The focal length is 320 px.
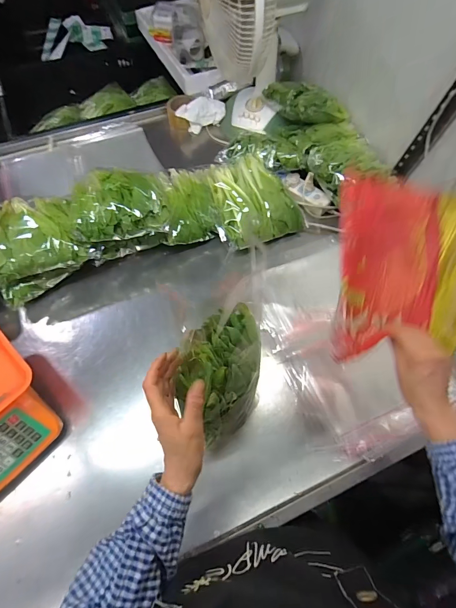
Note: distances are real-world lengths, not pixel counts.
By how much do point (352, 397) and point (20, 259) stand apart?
2.130 ft

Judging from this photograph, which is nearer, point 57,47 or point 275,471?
point 275,471

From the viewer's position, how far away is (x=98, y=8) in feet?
4.835

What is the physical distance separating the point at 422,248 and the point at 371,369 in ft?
0.746

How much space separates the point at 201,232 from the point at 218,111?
17.23 inches

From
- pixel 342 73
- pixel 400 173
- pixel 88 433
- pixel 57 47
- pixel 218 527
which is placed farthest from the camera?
pixel 57 47

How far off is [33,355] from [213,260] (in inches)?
17.00

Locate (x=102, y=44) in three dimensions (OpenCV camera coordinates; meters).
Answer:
(-0.532, -1.104, 1.374)

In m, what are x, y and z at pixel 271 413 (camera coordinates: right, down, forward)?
(0.078, 0.193, 0.571)

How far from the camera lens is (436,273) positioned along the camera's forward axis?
46.9 centimetres

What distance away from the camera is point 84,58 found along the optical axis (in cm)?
136.4

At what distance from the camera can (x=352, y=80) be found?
2.739 ft

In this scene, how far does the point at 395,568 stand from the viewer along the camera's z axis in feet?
2.336

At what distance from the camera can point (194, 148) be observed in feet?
3.130

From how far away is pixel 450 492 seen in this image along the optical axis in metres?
0.385

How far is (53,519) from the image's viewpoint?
500 millimetres

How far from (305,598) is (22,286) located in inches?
25.85

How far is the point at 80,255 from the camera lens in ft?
2.048

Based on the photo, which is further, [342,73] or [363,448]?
[342,73]

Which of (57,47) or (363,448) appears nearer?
(363,448)

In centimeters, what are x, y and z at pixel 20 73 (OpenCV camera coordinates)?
(-85.2, -94.8, 132.5)

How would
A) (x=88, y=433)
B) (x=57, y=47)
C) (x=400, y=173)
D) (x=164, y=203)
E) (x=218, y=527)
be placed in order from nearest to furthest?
1. (x=218, y=527)
2. (x=88, y=433)
3. (x=164, y=203)
4. (x=400, y=173)
5. (x=57, y=47)

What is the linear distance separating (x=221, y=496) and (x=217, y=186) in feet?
1.974
